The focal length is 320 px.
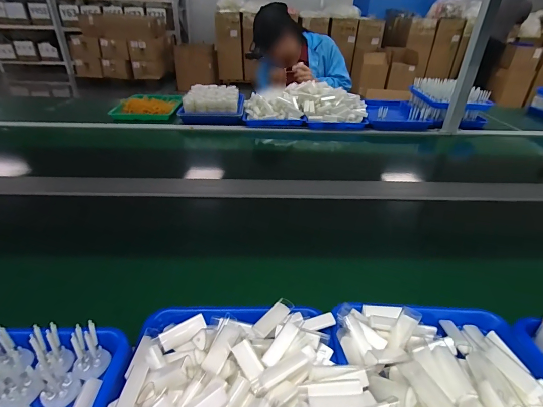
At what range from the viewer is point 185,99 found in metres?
1.20

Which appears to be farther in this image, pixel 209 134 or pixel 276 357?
pixel 209 134

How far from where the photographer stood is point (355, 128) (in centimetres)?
120.4

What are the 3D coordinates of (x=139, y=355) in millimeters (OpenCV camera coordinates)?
(-154, 177, 369)

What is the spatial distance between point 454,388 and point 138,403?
31.4 cm

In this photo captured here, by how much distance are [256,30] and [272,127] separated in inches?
22.68

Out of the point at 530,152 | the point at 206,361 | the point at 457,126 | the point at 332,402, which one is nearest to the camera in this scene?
the point at 332,402

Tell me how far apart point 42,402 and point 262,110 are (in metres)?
1.06

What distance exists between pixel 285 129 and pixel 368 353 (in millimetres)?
957

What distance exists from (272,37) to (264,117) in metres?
0.53

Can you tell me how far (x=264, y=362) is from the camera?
354 millimetres

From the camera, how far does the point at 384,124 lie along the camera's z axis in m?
1.16

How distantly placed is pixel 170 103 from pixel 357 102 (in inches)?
32.54

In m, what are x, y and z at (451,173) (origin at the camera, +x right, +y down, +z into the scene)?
(0.759, -0.128, 1.336)

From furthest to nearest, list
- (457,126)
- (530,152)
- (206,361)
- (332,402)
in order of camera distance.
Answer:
(530,152) > (457,126) > (206,361) > (332,402)

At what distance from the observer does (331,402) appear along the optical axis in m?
0.31

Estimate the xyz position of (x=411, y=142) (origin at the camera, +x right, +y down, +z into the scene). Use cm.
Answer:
(55.3, -24.0, 125.4)

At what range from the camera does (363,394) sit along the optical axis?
319mm

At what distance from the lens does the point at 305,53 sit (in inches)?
59.82

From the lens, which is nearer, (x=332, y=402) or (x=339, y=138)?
(x=332, y=402)

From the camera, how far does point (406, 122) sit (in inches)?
46.34

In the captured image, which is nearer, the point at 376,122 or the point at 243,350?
the point at 243,350

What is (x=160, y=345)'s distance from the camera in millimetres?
373
